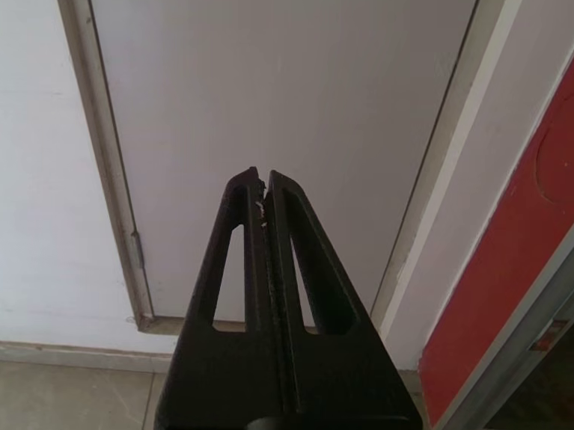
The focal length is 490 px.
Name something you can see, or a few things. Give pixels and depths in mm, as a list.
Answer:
- white panel (279, 83): 721 mm

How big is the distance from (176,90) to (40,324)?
0.718 m

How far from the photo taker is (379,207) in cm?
89.2

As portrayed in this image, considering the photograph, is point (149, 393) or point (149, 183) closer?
point (149, 183)

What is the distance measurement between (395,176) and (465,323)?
302mm

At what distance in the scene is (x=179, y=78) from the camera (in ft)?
2.329

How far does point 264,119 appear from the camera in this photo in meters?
0.761

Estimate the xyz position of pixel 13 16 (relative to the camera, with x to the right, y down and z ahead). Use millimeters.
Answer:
(-365, -267, 605)

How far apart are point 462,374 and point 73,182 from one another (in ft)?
2.526

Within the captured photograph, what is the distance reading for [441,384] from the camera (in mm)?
1020

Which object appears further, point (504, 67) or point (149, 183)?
point (149, 183)

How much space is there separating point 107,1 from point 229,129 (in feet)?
0.846

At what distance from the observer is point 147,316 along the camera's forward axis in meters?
1.125

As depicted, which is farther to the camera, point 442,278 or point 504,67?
point 442,278

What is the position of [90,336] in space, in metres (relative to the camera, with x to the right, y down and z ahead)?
(-0.477, 0.296, 1.136)

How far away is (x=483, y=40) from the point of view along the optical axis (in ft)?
2.249

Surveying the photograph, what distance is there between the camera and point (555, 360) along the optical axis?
834mm

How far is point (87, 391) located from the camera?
45.65 inches
